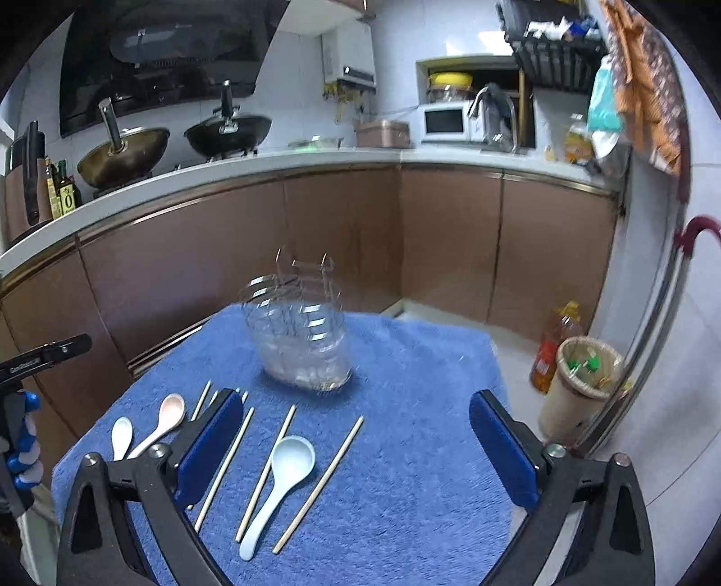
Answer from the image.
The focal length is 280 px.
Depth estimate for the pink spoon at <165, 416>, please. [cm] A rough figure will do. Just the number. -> 30
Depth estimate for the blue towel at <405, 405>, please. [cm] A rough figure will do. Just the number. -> 34
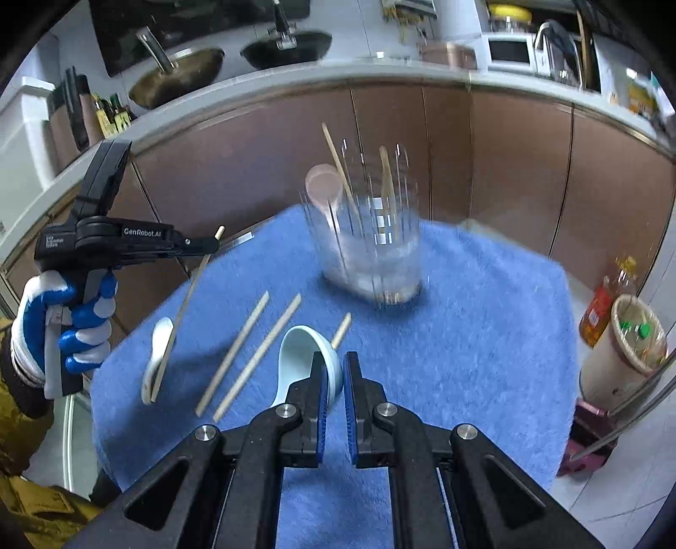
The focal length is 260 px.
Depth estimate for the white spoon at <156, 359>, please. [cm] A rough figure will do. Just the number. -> 30
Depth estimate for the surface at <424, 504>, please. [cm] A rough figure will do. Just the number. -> 4
